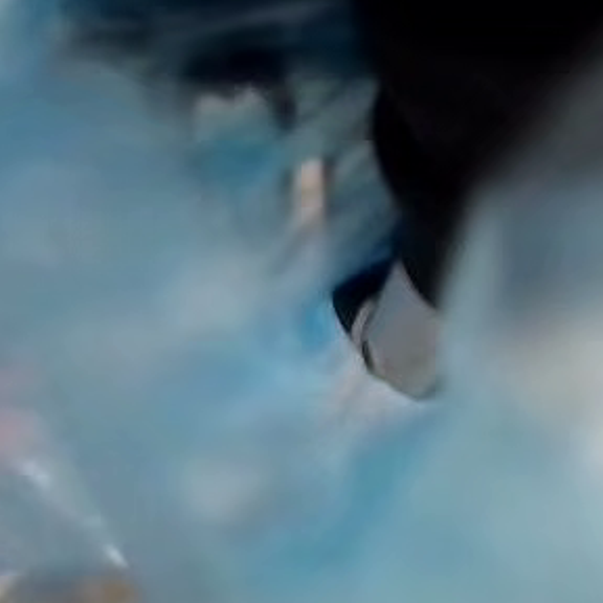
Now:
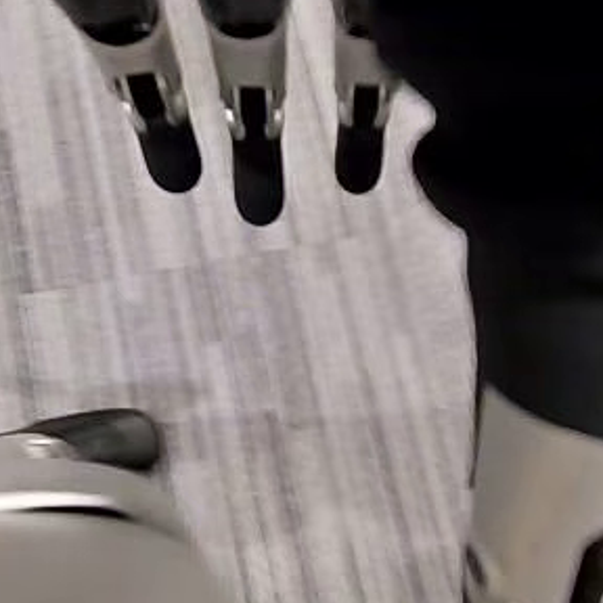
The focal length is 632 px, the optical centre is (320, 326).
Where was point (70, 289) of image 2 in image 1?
out of view
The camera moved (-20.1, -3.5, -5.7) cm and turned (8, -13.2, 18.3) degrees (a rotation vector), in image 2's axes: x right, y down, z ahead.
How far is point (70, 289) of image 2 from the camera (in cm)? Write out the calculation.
Match in image 1: out of view, so can't triangulate
Depth ≈ 55.8 cm
